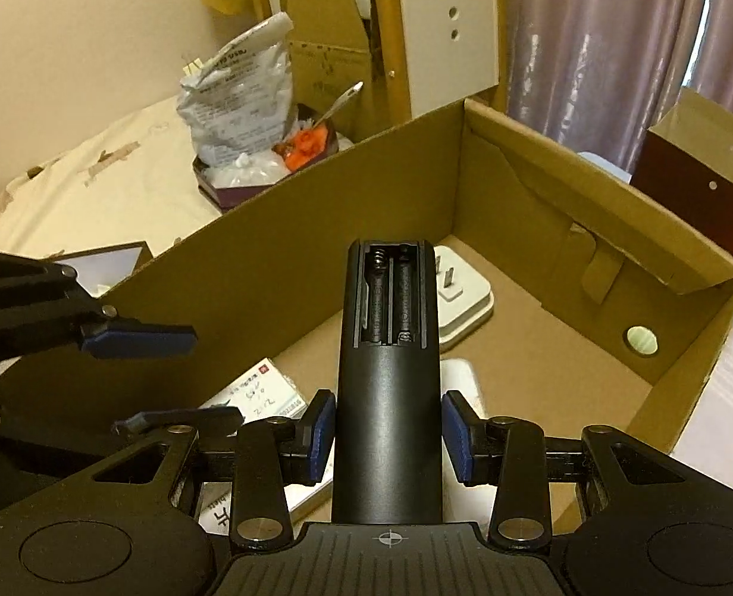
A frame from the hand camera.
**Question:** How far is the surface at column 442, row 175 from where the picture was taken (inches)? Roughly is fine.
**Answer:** Around 12 in

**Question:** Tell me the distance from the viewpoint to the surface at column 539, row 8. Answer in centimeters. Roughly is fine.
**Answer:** Around 108 cm

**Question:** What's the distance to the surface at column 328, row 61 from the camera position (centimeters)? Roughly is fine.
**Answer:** Around 86 cm

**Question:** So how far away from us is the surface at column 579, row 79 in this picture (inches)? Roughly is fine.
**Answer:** Around 44 in

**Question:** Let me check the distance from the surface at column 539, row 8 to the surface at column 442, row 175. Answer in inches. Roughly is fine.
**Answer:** Around 47 in

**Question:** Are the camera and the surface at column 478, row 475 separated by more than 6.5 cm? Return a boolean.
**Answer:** True

